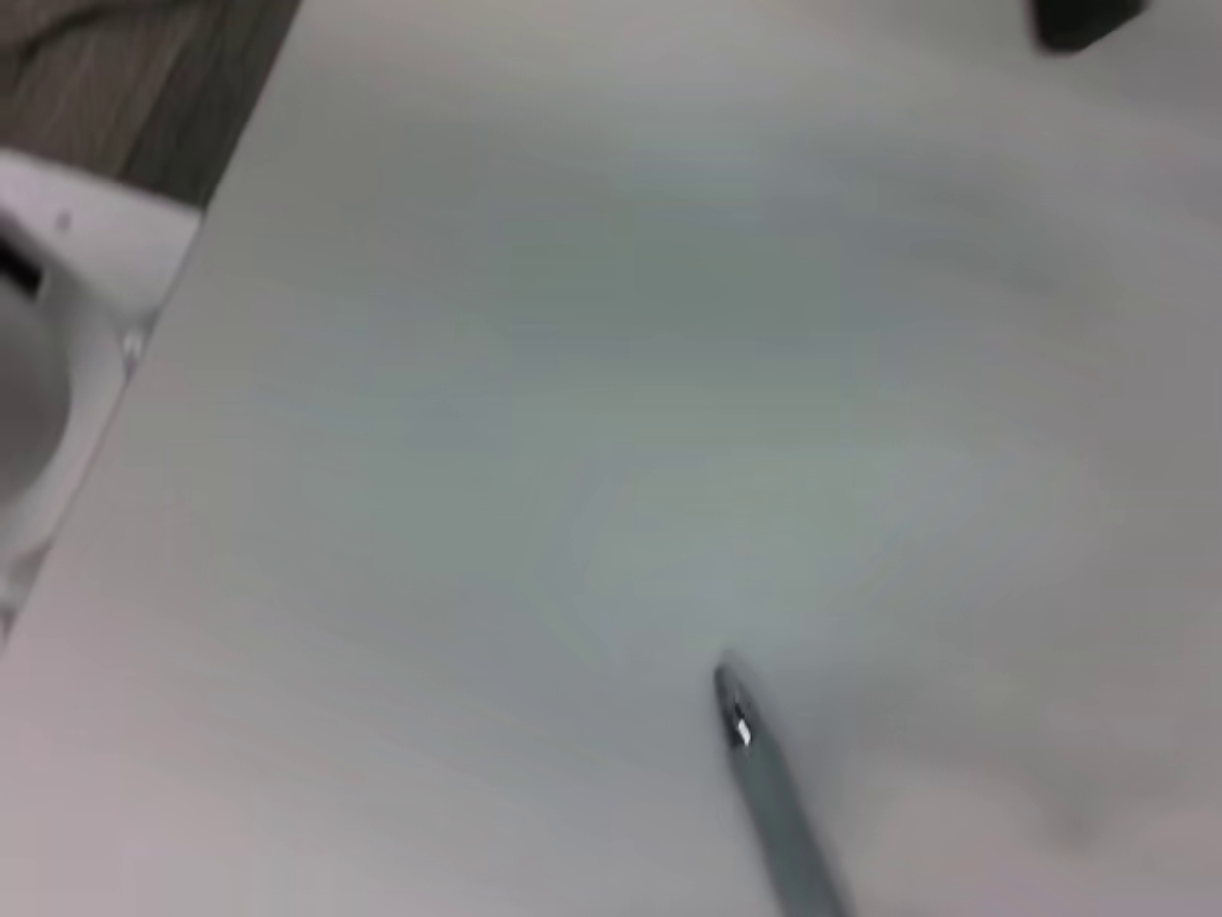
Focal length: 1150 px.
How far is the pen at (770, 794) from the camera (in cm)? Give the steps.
Real size ≈ 1.0 cm
Edges: (746, 805), (792, 786)
Apparent size = √((792 - 746)² + (805 - 786)²) = 50 px
Depth = focal length × real size / apparent size = 1150 × 1.0 / 50 = 23.0 cm
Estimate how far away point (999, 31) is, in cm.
28.5
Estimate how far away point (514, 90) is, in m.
0.280
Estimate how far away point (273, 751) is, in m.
0.239
